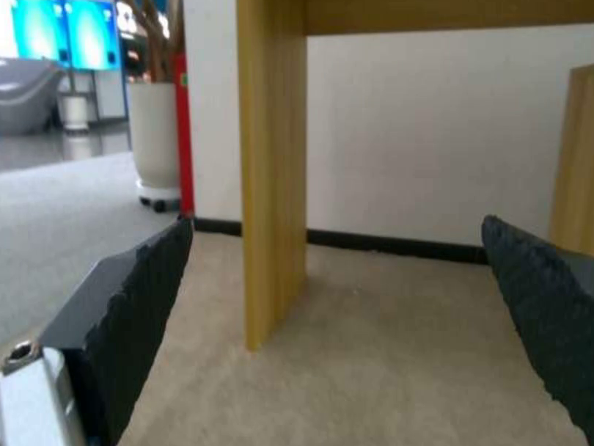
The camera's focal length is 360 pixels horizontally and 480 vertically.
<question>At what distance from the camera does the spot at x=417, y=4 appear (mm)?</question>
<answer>About 943 millimetres from the camera.</answer>
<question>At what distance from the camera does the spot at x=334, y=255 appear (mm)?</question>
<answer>About 1336 millimetres from the camera.</answer>
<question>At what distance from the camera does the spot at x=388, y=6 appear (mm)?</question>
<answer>About 966 millimetres from the camera.</answer>
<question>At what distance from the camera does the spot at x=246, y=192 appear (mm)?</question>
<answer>About 764 millimetres from the camera.</answer>
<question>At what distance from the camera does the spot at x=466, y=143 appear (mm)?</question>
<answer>About 1206 millimetres from the camera.</answer>
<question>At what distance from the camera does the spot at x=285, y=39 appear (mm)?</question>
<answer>About 891 millimetres from the camera.</answer>
